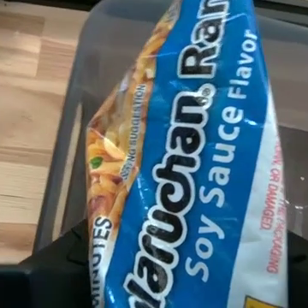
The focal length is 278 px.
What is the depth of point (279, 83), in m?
0.198
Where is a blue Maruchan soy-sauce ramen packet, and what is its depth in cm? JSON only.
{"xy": [192, 154], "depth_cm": 5.9}
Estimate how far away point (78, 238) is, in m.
0.070
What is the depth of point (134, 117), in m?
0.069
